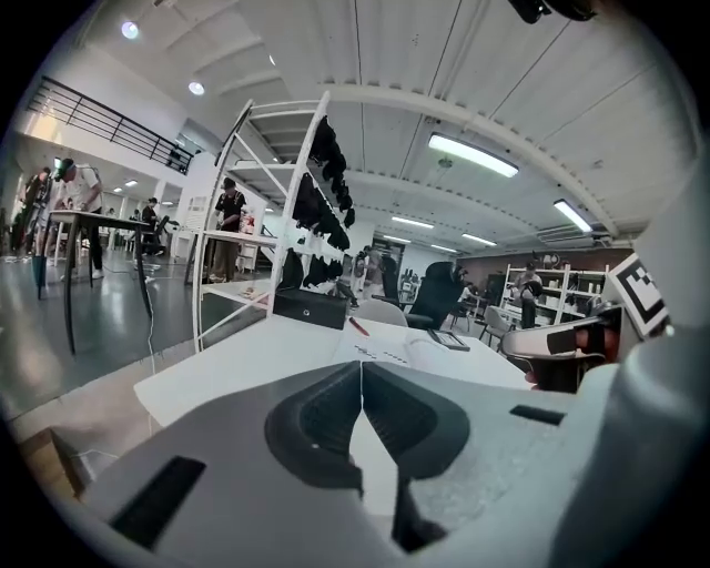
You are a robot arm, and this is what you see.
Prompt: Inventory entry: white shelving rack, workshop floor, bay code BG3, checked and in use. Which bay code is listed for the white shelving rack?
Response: The white shelving rack is listed under bay code BG3.

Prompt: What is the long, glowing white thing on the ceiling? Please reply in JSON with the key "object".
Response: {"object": "ceiling light"}

Prompt: Estimate the camera's range to point (300, 333). Measure in cm. Roughly is fine. Reply in plain English.
Response: From the lens, point (300, 333) is about 42 centimeters away.

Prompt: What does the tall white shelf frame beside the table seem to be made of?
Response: Painted metal

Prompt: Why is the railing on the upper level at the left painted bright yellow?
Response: The railing on the upper level isn't yellow; it's black.

